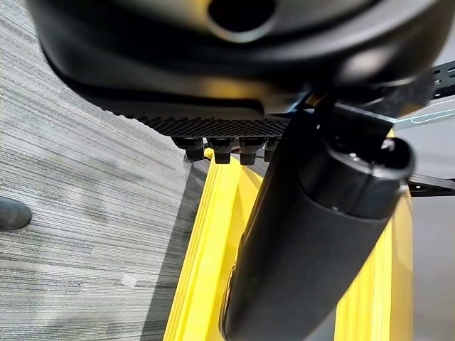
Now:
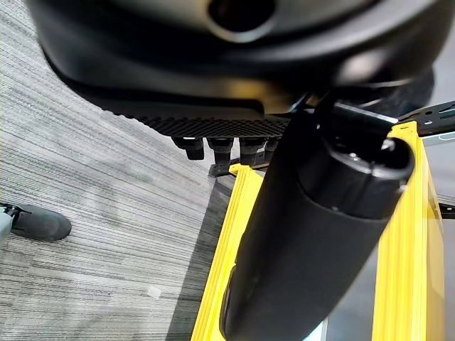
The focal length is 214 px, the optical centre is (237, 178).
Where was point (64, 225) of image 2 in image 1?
[23, 213]
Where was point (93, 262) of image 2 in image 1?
[59, 252]
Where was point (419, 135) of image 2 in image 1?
hidden
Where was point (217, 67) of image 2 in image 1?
on the gripper
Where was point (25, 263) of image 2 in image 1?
out of view
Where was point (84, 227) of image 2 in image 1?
[47, 215]
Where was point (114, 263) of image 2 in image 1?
[82, 253]
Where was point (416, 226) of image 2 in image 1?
hidden
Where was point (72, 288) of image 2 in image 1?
[37, 280]
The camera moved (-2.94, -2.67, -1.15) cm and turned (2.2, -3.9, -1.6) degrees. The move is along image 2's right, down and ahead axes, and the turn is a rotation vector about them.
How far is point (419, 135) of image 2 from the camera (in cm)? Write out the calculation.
Match in image 1: hidden, so can't triangulate
Depth by eye ≈ 38.8 cm
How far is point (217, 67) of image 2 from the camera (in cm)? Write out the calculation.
Match in image 1: it moves with the camera, so can't triangulate
Depth by eye ≈ 5.0 cm
